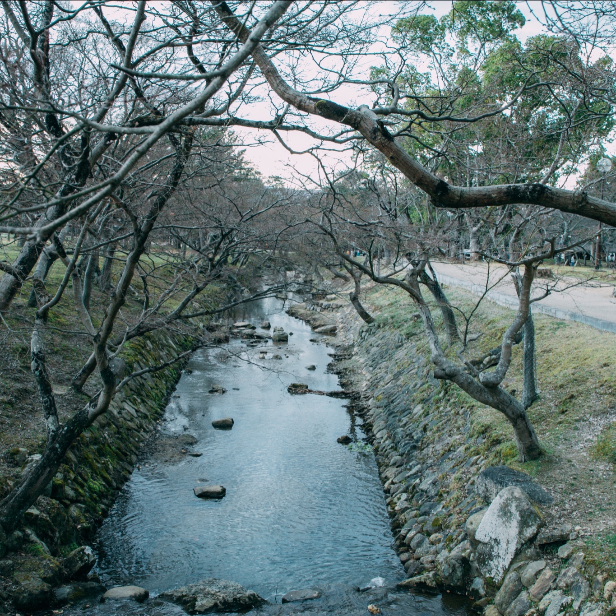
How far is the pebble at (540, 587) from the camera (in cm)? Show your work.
Opposite edges: (553, 571), (532, 599)
True size ~ 39.8 cm
Size in the image = sqrt((553 - 532)**2 + (599 - 571)**2) = 35 px
Focal length ~ 550 px
Depth = focal length * true size / size in the image = 550 * 39.8 / 35 = 625.4 cm
